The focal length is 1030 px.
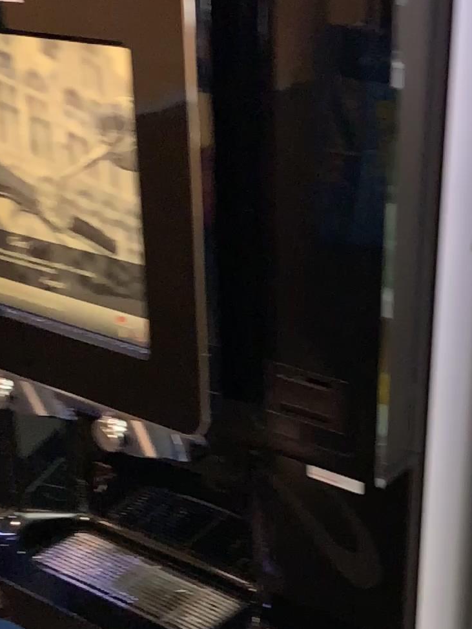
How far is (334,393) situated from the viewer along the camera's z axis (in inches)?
35.8

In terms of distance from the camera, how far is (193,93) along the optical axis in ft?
2.87

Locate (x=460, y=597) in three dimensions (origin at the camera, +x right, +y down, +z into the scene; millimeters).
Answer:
(240, 303, 1082)

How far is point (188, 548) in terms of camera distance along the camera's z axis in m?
1.15

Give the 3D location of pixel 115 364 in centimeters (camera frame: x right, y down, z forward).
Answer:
(-11, 5, 99)

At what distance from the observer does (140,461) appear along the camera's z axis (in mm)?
1137

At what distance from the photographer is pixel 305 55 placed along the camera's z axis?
2.65 ft

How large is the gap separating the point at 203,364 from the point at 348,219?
21 centimetres

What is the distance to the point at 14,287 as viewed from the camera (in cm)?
108

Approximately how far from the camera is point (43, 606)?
49.9 inches

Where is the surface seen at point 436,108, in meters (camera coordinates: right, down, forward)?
(0.16, -0.17, 0.85)

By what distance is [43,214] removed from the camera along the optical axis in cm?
101

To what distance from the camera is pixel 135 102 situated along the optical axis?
0.87 meters
